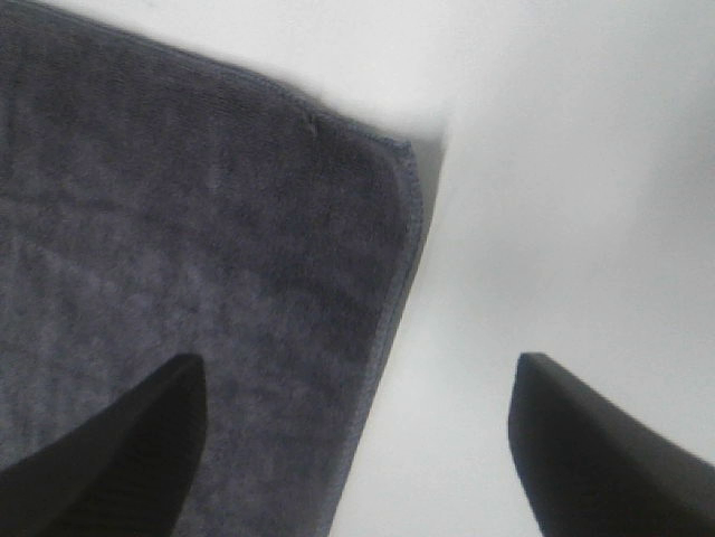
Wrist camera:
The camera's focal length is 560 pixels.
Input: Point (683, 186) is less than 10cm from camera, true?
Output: no
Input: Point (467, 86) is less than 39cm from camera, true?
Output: yes
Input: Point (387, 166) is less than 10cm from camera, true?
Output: no
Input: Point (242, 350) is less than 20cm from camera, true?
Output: no
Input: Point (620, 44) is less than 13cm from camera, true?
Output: no
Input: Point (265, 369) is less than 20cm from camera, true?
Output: no
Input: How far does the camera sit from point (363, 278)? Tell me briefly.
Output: 21.7cm or so.
